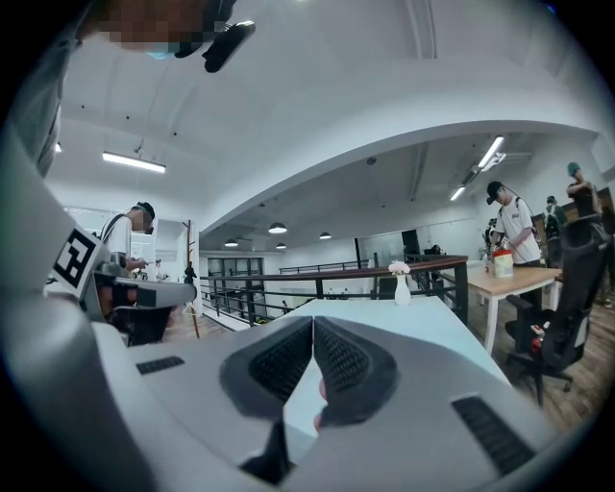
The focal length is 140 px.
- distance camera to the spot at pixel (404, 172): 3.8 m.
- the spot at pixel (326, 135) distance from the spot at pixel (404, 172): 3.6 m.
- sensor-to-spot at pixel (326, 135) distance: 1.5 m.
